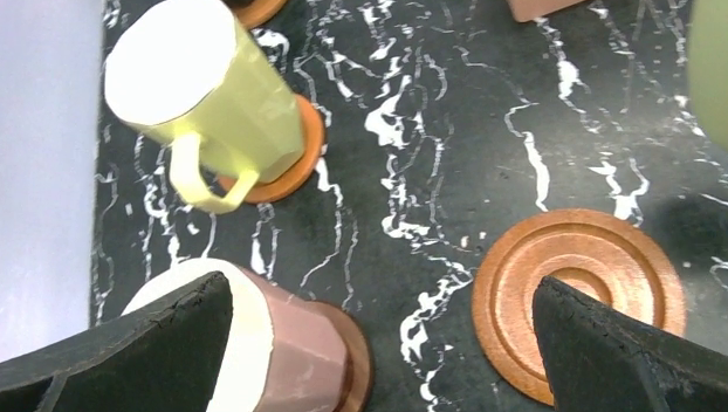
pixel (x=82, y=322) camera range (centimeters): 39.9
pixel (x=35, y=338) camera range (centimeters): 39.0
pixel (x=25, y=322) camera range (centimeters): 38.7
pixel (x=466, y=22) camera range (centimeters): 36.8
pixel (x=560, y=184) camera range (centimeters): 30.3
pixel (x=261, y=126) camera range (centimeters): 30.9
